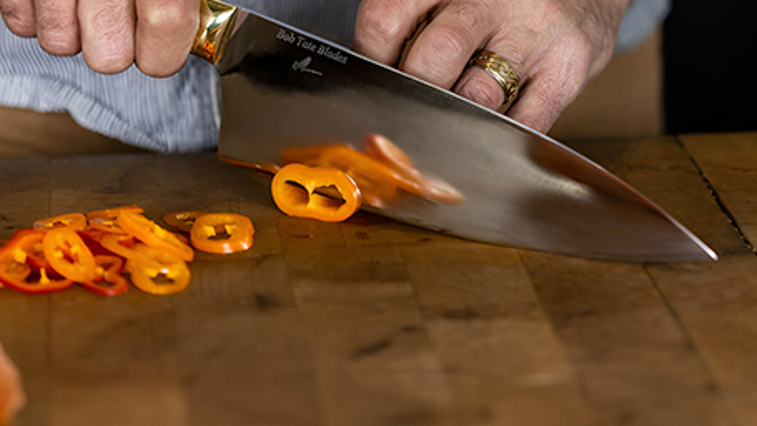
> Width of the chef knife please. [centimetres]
5.8 centimeters.
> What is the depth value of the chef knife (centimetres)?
80.4 centimeters.
